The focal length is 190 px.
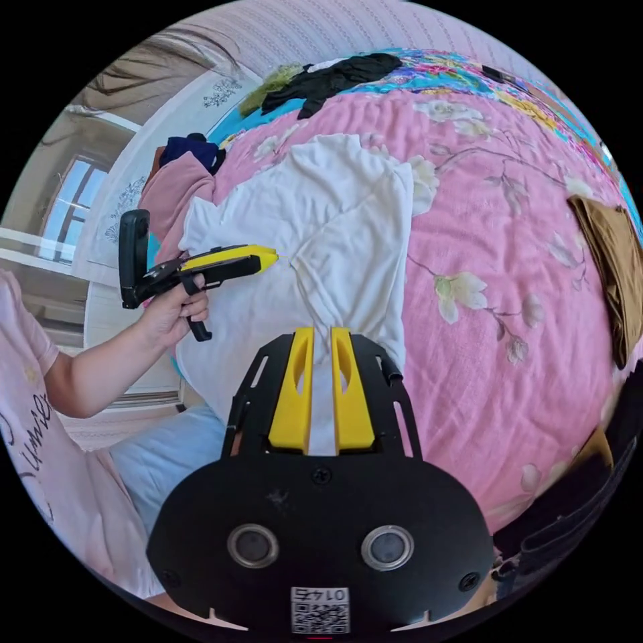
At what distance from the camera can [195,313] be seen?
0.20 meters

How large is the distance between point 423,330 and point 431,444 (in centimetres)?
10.4

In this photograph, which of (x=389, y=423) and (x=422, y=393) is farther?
(x=422, y=393)

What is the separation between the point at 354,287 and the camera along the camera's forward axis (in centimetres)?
18.5

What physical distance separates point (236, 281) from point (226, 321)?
0.07 metres

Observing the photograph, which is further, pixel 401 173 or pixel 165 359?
pixel 165 359

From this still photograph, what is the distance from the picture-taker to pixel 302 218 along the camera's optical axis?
0.777 feet

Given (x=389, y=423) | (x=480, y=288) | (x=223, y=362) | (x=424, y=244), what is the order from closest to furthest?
(x=389, y=423) → (x=480, y=288) → (x=424, y=244) → (x=223, y=362)

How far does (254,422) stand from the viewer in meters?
0.06

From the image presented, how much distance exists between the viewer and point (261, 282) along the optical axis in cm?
24.9

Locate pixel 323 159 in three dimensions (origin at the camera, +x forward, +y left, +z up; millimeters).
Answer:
(222, 0, 264)

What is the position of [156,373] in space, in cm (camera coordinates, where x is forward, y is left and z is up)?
(109.1, 129.0, -34.4)

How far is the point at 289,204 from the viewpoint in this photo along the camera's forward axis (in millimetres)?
252

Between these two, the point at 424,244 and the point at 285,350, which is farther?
the point at 424,244

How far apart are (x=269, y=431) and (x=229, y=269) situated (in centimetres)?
17.8

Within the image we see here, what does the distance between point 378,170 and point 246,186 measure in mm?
282

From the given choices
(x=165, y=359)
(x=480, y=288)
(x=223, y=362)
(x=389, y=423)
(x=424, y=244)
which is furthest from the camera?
(x=165, y=359)

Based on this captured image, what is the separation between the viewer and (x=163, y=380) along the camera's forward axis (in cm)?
115.8

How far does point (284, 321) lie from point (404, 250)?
0.15 metres

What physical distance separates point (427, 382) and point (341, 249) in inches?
6.33

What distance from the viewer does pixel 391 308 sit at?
0.521ft

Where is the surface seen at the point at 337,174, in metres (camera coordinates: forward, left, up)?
(0.216, -0.020, 0.221)

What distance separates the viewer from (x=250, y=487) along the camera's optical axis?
3.9 cm
